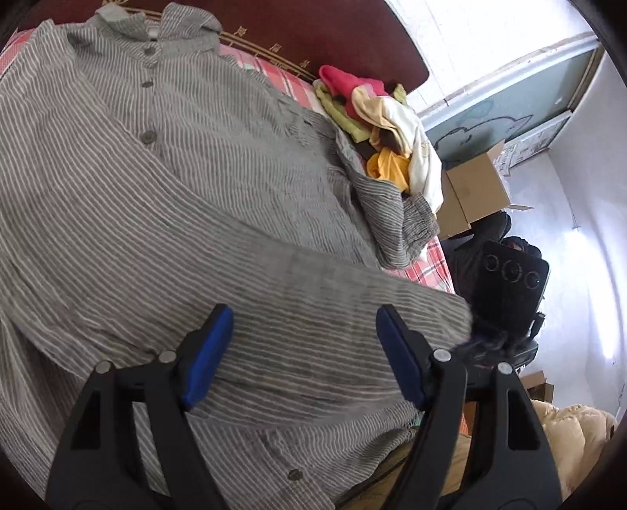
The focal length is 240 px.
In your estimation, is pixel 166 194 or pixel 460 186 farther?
pixel 460 186

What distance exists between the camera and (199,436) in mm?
94

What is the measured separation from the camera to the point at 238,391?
0.103 metres

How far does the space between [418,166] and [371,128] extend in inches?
4.24

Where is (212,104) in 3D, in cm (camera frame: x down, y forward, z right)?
(-14.2, 18.9, -9.0)

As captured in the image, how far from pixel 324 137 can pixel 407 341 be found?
30.5cm

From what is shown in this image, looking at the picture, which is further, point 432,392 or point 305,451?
point 305,451

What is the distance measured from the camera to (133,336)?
9.1 cm

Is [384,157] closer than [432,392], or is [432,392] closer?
[432,392]

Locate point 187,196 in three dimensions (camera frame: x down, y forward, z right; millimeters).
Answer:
(-35, 137, -75)

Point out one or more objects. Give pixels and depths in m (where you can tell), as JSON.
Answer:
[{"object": "dark headboard", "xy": [313, 35]}, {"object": "grey striped button shirt", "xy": [164, 187], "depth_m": 0.128}, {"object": "cardboard box", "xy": [470, 187], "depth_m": 1.044}]

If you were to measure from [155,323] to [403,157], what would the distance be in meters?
0.425

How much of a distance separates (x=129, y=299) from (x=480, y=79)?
961 millimetres

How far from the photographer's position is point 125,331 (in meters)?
0.089

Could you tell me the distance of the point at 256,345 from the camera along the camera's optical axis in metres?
0.120

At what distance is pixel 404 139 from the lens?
360mm

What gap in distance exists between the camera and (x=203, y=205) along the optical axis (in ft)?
0.473

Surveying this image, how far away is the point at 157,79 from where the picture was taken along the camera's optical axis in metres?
0.146
